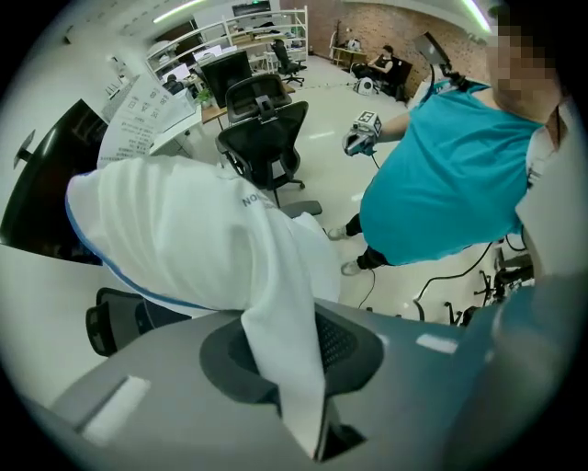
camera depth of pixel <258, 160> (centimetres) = 89
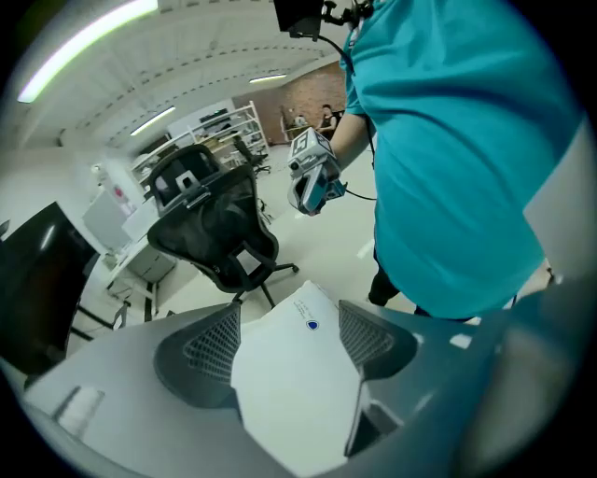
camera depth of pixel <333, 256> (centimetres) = 131
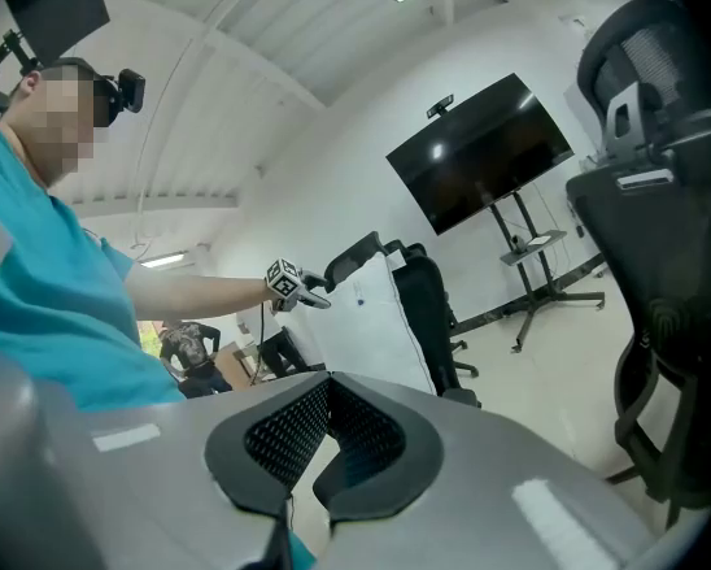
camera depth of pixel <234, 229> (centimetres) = 262
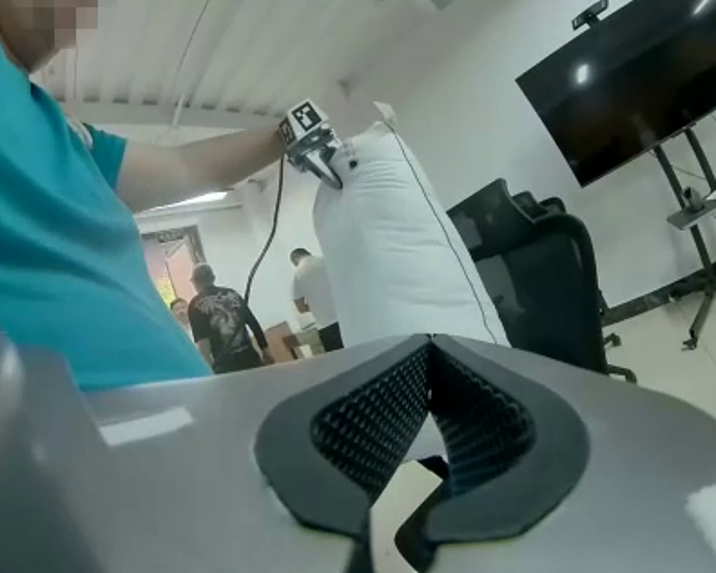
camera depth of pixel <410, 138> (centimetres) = 195
